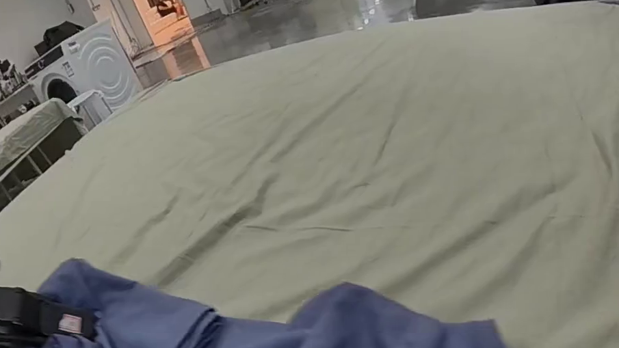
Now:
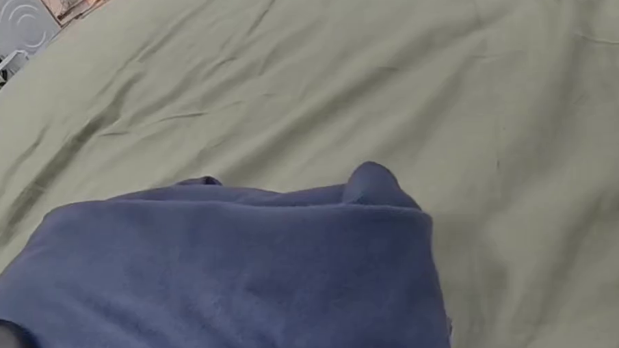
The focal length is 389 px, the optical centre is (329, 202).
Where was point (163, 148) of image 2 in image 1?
[319, 253]
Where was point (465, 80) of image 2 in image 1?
[542, 238]
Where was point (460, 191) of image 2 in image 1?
[536, 316]
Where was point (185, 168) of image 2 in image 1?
[343, 274]
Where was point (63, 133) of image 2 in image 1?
[199, 211]
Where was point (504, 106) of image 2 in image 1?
[565, 260]
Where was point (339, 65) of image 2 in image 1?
[454, 211]
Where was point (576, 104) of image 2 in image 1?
[610, 262]
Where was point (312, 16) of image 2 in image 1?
[426, 157]
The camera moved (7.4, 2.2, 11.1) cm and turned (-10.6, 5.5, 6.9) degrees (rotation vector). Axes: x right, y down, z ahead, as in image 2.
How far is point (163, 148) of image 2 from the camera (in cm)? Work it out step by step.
Same point in image 1: (319, 253)
Lens distortion: too large to triangulate
Depth by eye ≈ 25.9 cm
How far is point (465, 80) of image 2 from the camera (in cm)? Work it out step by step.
Same point in image 1: (542, 238)
Lens distortion: too large to triangulate
Depth by eye ≈ 20.2 cm
